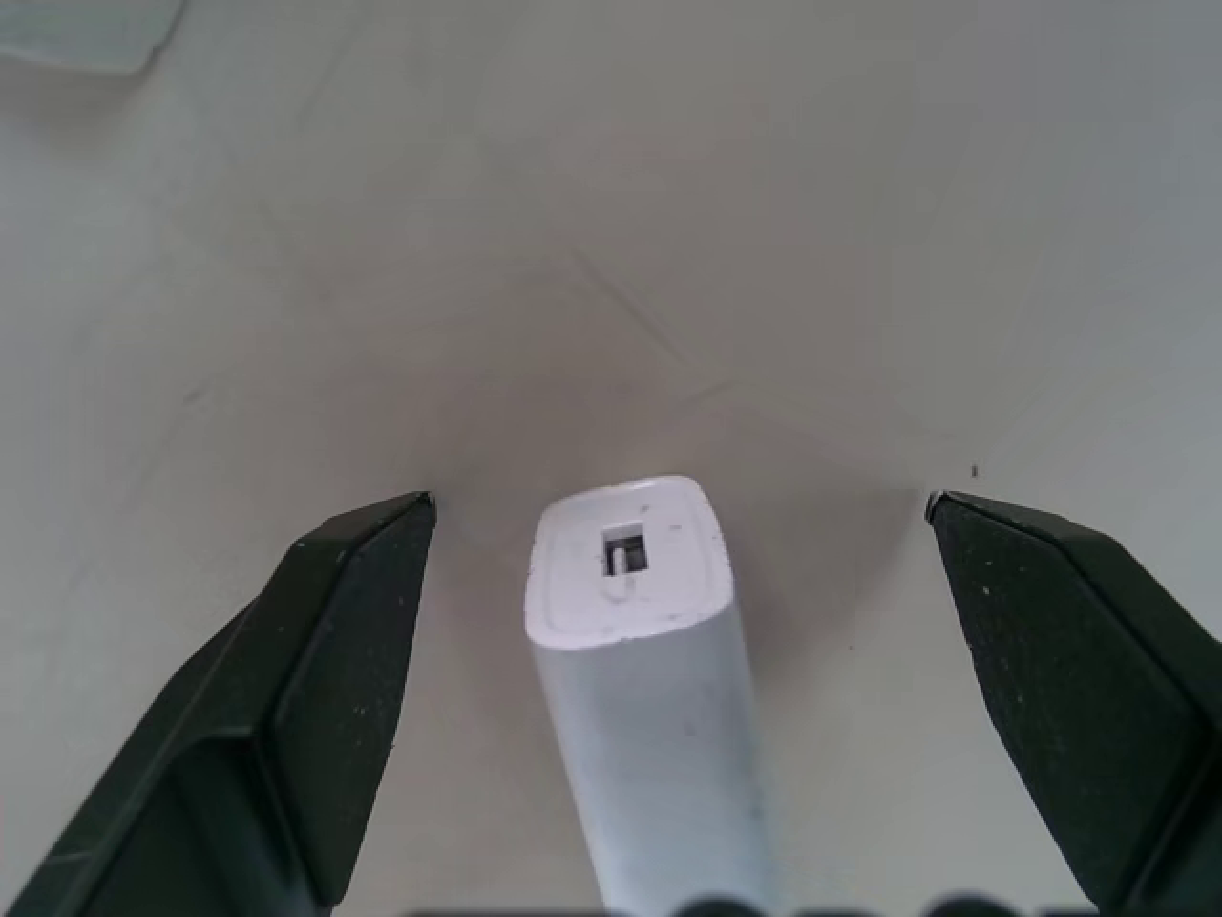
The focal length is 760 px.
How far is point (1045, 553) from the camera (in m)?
0.077
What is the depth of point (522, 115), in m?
0.089
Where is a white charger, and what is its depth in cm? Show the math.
Position in the image: (640, 633)
Opposite edges: (554, 724), (753, 688)
Apparent span = √((753 − 554)² + (724 − 688)²) = 202 px
Physical span ≈ 2.3 cm
Depth = focal length × physical span ÷ apparent span = 760 × 2.3 ÷ 202 = 8.7 cm
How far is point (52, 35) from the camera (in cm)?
8.3
